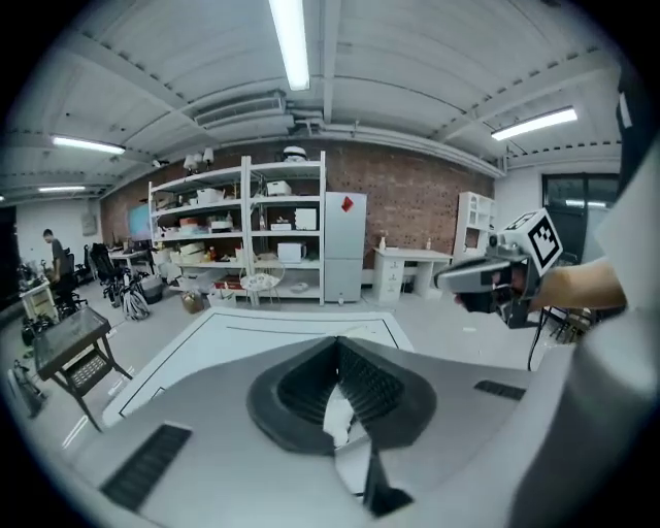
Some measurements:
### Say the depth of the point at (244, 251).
Approximately 190 cm

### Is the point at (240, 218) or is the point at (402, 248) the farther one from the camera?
The point at (402, 248)

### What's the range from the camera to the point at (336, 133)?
Approximately 192 cm

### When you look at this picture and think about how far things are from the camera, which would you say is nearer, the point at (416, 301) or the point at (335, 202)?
The point at (335, 202)

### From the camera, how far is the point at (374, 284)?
Approximately 262 cm

